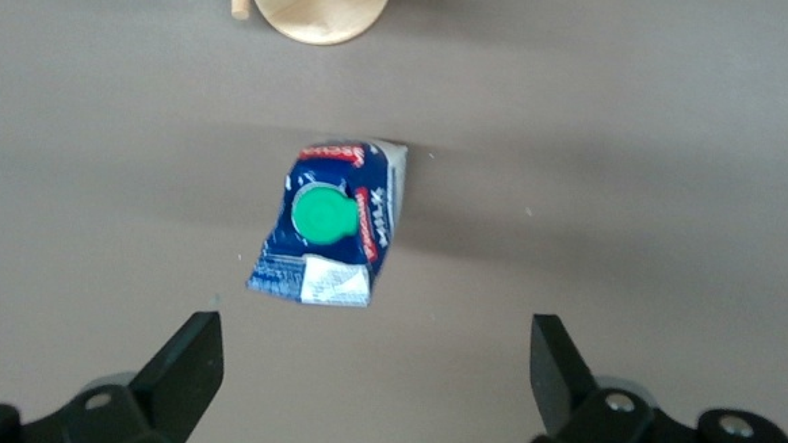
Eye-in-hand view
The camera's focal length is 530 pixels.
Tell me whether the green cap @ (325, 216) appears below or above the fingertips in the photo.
Above.
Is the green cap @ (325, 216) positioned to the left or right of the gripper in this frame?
Left.
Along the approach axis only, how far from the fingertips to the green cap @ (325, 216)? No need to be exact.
5in.
